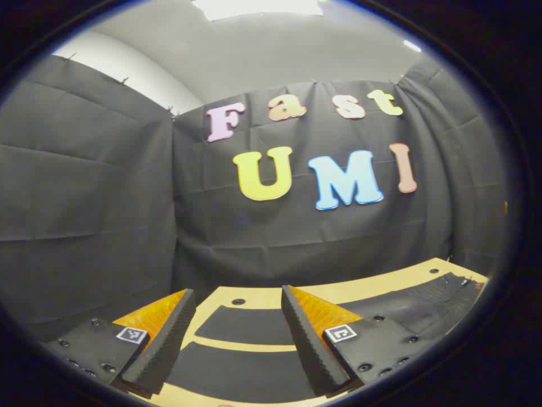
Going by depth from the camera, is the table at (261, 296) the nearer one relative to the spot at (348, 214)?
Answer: Yes
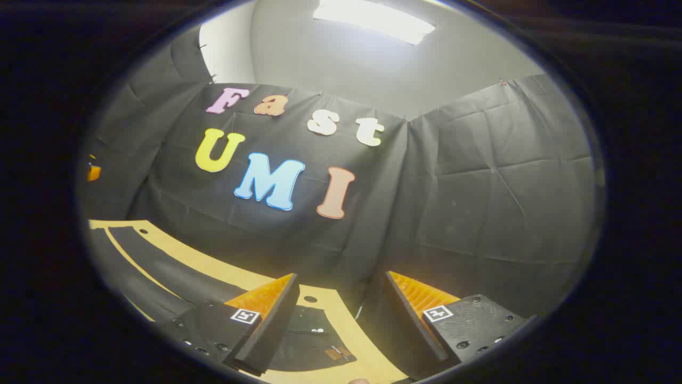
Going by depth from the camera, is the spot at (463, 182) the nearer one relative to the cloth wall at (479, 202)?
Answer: No
